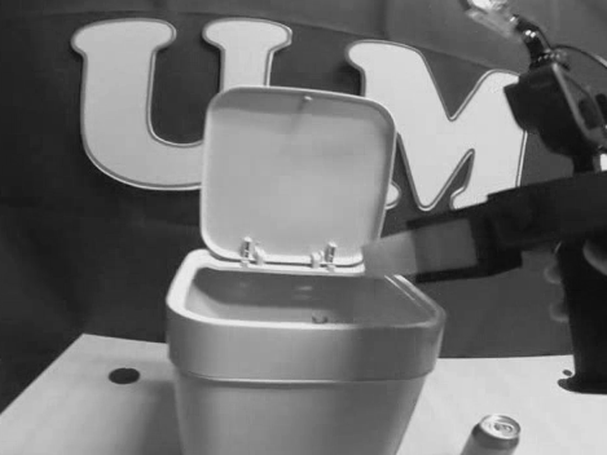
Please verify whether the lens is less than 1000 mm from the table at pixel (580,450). yes
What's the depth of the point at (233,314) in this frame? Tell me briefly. Approximately 453 mm.
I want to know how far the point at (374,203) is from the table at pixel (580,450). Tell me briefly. ~570 mm
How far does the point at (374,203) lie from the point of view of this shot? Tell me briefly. 437 mm or so.
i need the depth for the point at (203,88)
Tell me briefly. The camera is 563 mm from the point at (203,88).
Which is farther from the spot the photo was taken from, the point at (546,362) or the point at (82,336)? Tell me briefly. the point at (546,362)
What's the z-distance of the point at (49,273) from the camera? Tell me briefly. 636 mm or so.
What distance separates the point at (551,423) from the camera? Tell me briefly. The camera is 551 mm from the point at (551,423).
